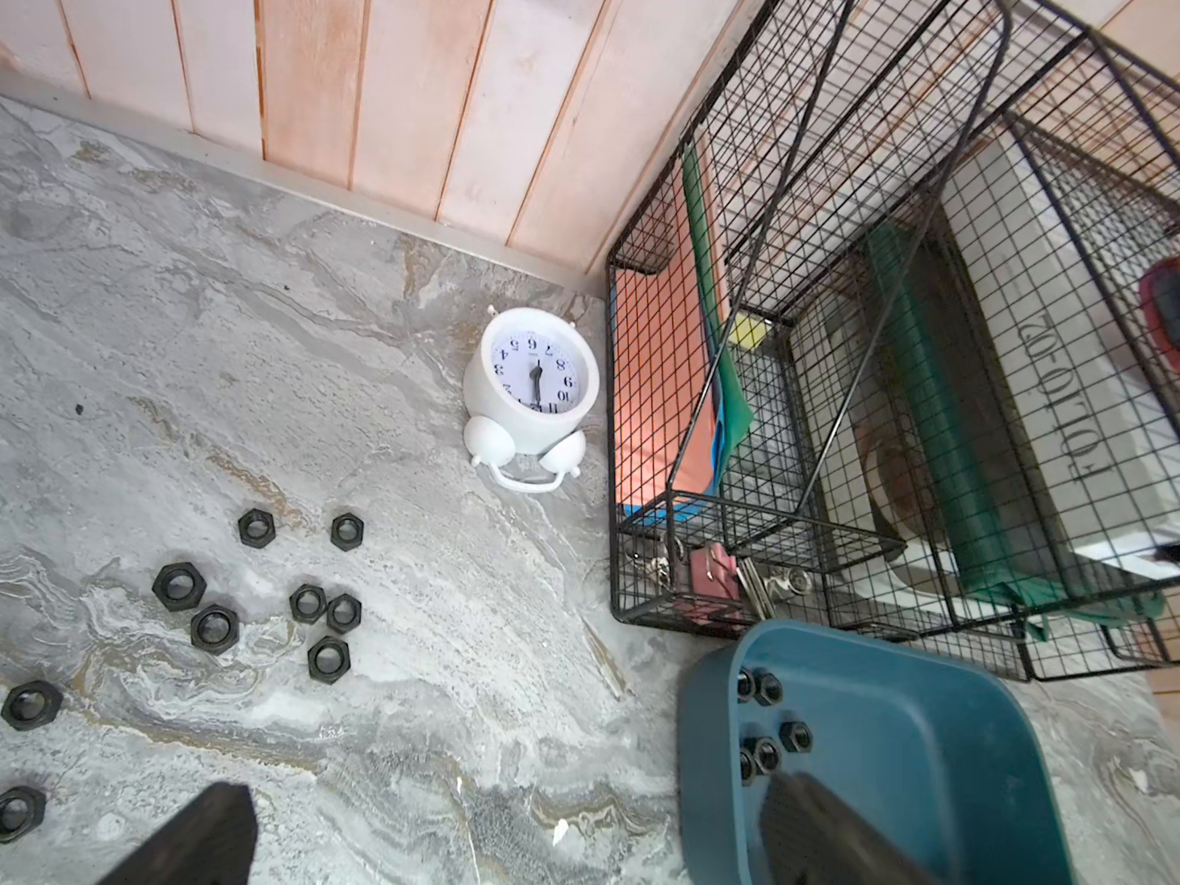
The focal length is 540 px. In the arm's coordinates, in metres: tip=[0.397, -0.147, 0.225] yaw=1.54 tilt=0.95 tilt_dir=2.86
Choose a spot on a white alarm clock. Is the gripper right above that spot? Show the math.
White alarm clock: at (537, 369)
Spot straight below the gripper: (371, 774)
Gap right in the image ≈ 0.081 m
Gap up in the image ≈ 0.229 m
Image right, in the arm's axes = (cos(yaw), sin(yaw)) = (cos(1.54), sin(1.54)) = (0.031, 1.000)
Image up, in the arm's axes = (-sin(yaw), cos(yaw)) = (-1.000, 0.031)
Move = gap right × image right + gap up × image up = 0.081 × (0.031, 1.000) + 0.229 × (-1.000, 0.031) = (-0.226, 0.088) m
Target = tip + move = (0.397, -0.147) + (-0.226, 0.088) = (0.171, -0.059) m
Distance to move = √((-0.226)² + 0.088²) = 0.243 m
Lined up (within 0.02 m)? 0.243 ≥ 0.02, so no
